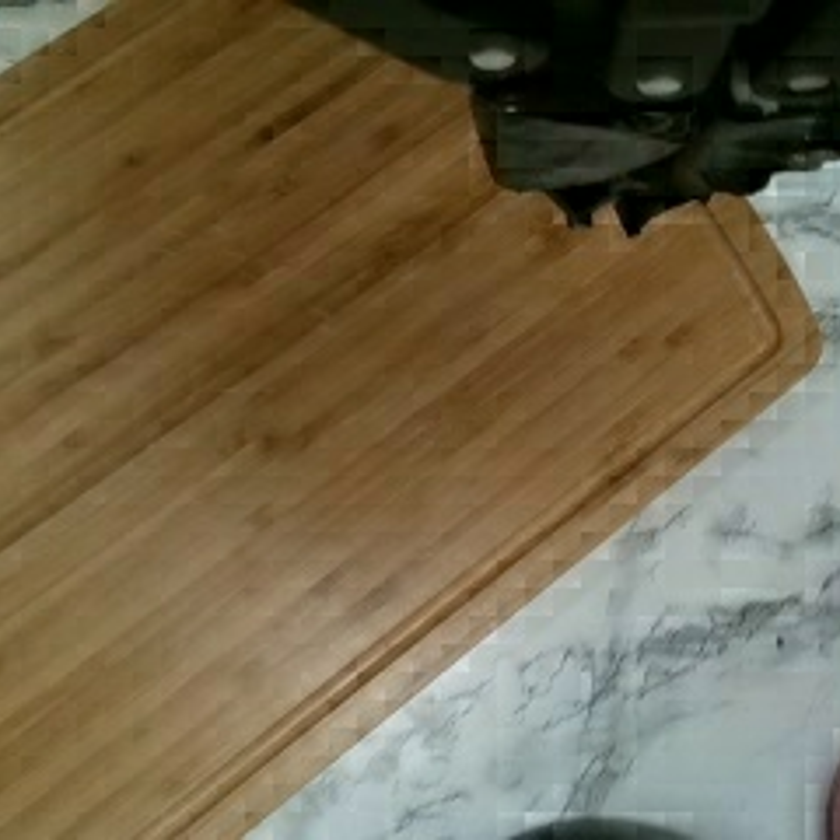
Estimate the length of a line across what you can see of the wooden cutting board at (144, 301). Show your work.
Actual span ~ 29.3 cm
Edge pixels: (0, 81), (405, 699)
Apparent span = sqrt((405 - 0)**2 + (699 - 81)**2) = 739 px
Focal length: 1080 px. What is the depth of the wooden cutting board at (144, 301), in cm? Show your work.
Depth = focal length * actual span / apparent span = 1080 * 29.3 / 739 = 42.8 cm
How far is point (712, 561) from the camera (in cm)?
42.7
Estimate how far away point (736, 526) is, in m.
0.431
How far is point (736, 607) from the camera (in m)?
0.425
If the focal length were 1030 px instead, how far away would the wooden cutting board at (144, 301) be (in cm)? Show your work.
Depth = focal length * actual span / apparent span = 1030 * 29.3 / 739 = 40.8 cm
